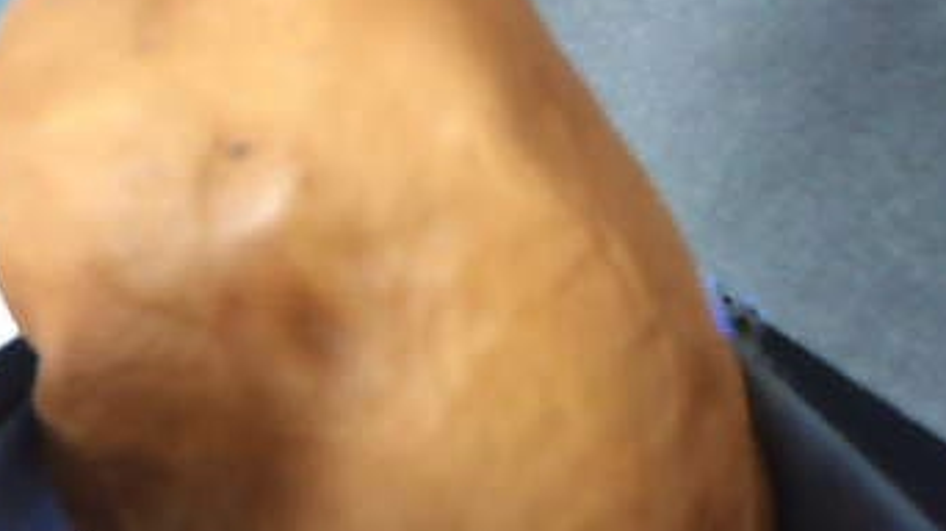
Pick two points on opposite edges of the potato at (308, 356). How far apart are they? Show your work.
Physical span: about 5.2 cm
Opposite edges: (49, 436), (681, 243)
Apparent span = sqrt((681 - 49)^2 + (436 - 243)^2) = 661 px
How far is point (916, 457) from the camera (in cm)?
9.8
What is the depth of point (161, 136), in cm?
8.8
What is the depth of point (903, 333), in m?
0.25
